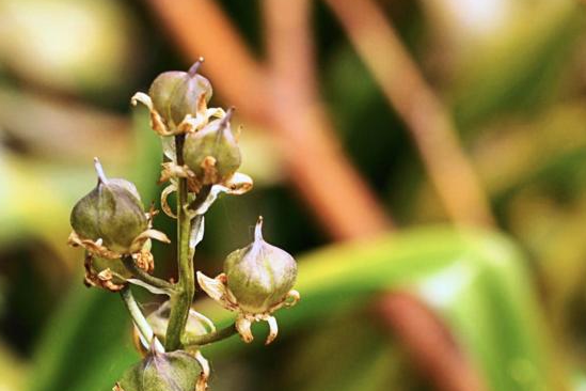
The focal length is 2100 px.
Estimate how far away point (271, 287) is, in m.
0.22
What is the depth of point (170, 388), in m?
0.21
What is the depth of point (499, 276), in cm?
37.2
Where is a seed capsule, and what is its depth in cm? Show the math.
Location: (255, 284)
Edges: (242, 340), (260, 218)
Size in pixels = √((260 − 242)² + (340 − 218)²) = 123 px
Physical size ≈ 1.3 cm
Distance from the camera = focal length × physical size ÷ size in pixels = 2100 × 1.3 ÷ 123 = 22.2 cm
